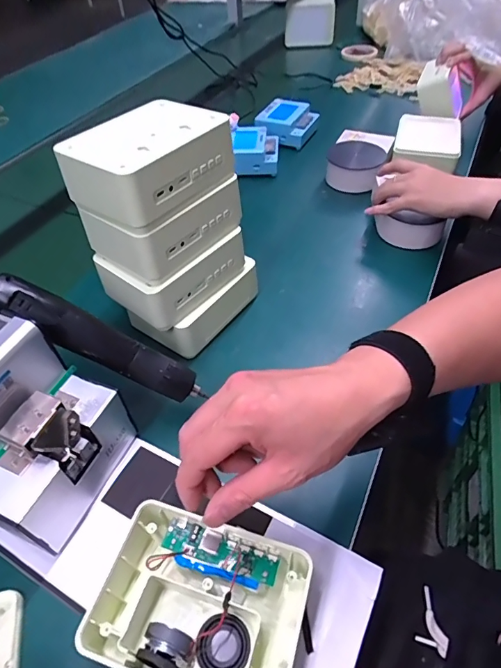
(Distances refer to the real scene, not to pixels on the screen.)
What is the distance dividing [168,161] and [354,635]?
407mm

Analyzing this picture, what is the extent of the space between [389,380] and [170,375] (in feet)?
0.69

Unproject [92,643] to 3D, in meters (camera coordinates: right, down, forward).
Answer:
(-0.112, 0.220, 0.305)

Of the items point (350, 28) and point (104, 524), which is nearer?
point (104, 524)

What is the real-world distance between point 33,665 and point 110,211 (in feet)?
1.18

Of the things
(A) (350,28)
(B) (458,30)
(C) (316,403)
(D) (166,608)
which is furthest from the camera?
(A) (350,28)

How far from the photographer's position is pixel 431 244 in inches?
23.78

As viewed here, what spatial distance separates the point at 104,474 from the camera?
410 mm

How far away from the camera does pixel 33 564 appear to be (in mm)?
362

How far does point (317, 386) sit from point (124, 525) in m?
0.23

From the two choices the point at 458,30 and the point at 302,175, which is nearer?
the point at 302,175

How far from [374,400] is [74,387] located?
26.0 centimetres

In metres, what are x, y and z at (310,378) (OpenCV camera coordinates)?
(0.039, 0.029, 0.278)

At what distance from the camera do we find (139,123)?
0.42 meters

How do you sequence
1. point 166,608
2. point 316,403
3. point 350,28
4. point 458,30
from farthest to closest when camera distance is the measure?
1. point 350,28
2. point 458,30
3. point 166,608
4. point 316,403

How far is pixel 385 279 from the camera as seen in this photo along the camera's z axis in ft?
2.00

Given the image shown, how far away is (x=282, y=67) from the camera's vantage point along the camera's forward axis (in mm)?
1314

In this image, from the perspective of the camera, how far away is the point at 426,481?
1.12 m

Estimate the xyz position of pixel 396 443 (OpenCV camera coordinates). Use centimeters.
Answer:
(38.8, 29.0, 114.0)

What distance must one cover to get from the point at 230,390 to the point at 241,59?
1.49 metres

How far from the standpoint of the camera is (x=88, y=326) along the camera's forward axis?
392 mm

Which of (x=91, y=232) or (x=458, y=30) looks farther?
(x=458, y=30)

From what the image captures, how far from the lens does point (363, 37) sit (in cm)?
128.5
